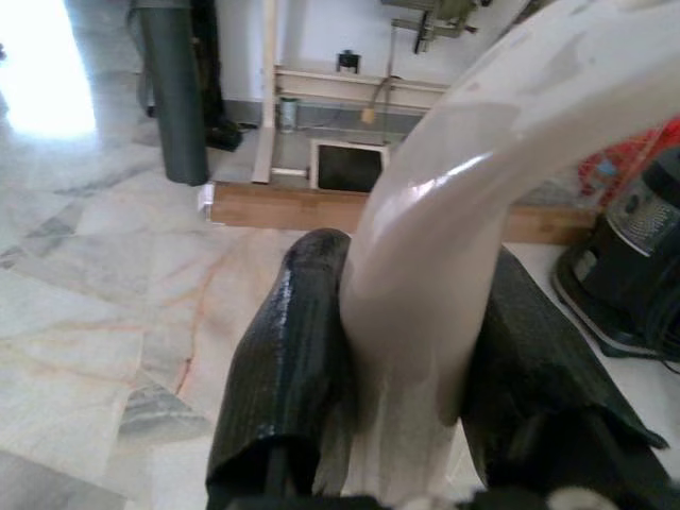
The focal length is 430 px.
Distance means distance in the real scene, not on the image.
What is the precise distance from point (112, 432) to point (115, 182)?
0.741 metres

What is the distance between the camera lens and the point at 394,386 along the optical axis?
6.7cm

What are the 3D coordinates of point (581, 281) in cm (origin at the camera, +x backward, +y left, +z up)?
(-105.0, -59.2, -8.3)

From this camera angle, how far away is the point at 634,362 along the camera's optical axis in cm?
99.9

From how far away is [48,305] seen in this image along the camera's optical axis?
2.919 feet

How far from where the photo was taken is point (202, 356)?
2.804ft

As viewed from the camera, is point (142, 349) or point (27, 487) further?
point (142, 349)

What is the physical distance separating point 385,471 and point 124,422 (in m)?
0.819

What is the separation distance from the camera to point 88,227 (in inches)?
41.96

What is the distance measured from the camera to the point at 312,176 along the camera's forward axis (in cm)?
123.5

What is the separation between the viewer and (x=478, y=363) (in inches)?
2.62

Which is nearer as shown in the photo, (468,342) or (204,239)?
(468,342)

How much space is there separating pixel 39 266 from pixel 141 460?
529 millimetres

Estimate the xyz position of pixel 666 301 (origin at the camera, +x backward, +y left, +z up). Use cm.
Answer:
(-87.5, -66.7, -11.1)

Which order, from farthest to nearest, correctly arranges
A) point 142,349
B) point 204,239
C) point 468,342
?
point 204,239 → point 142,349 → point 468,342

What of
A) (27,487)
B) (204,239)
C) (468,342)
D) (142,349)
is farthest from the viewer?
(204,239)

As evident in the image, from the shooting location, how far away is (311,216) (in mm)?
1145

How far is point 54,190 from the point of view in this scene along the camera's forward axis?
115.3cm

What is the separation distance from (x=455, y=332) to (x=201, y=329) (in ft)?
2.966

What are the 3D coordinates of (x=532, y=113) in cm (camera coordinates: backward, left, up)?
(-7.3, -3.3, 2.3)

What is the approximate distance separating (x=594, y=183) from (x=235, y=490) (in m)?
1.535

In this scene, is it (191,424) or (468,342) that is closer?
(468,342)

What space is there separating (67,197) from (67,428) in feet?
2.162
